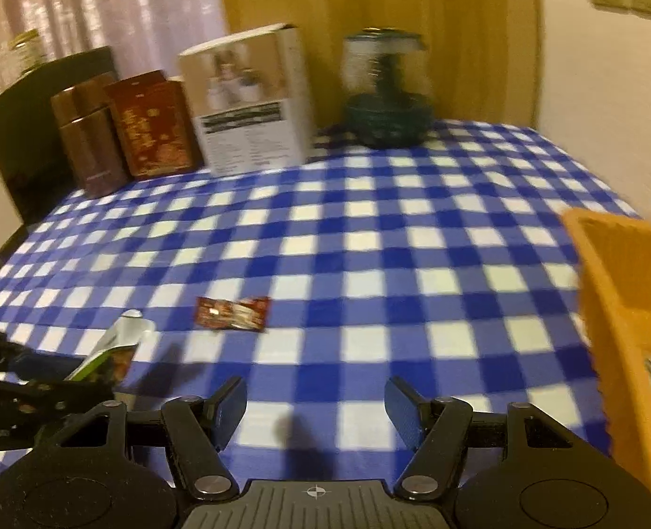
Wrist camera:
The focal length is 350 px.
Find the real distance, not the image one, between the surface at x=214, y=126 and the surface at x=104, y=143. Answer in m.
Roughly 0.204 metres in a straight line.
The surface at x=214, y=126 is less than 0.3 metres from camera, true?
no
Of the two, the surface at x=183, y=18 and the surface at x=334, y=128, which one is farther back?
The surface at x=183, y=18.
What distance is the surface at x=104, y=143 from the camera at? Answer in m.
About 0.452 metres.
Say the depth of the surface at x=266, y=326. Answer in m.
It's about 0.234 metres away.
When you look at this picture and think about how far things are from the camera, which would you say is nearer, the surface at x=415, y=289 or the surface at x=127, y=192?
The surface at x=415, y=289 sits closer.
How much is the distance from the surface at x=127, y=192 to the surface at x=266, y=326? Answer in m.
That's roughly 0.393 metres.
